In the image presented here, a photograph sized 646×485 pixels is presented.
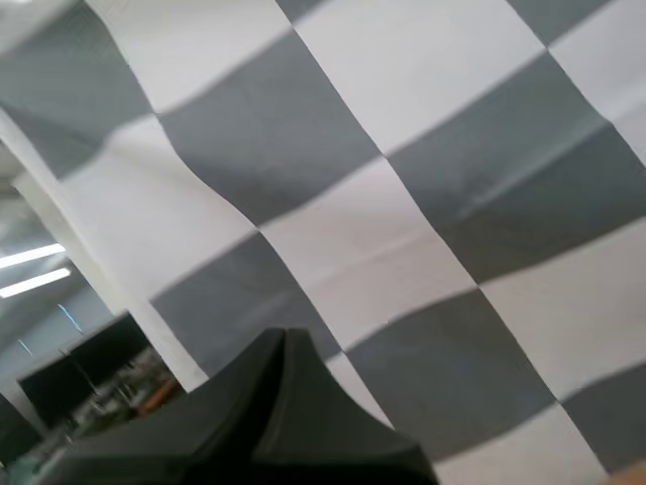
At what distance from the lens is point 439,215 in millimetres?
353

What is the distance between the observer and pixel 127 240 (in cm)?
39.5

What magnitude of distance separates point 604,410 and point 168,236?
18.52 inches

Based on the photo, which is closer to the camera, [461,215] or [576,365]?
[461,215]

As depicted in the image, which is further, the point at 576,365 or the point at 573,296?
the point at 576,365

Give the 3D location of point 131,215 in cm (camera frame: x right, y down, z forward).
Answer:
(-19.7, -2.6, 38.8)

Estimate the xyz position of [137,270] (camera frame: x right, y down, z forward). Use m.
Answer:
(-0.198, 0.029, 0.403)

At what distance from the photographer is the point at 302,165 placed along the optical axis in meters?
0.35

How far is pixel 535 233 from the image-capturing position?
341 mm

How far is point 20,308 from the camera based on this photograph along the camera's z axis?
119.68 inches

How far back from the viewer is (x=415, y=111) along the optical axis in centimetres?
33.4

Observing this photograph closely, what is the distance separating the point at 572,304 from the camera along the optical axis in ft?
1.20

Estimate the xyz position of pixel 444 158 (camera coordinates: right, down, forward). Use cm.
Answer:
(9.8, -7.2, 33.7)

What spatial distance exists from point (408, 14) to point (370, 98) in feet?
0.24

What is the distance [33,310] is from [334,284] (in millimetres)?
3537

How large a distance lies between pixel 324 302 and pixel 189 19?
0.29m

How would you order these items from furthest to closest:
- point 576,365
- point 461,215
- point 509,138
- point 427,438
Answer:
point 427,438 → point 576,365 → point 461,215 → point 509,138

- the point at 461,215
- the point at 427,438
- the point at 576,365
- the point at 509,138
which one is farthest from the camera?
the point at 427,438

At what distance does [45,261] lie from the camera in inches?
114.50

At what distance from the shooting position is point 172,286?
1.337ft

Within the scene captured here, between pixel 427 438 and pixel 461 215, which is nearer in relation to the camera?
pixel 461 215

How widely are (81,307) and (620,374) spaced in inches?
135.08

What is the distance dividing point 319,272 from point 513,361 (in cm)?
21.7
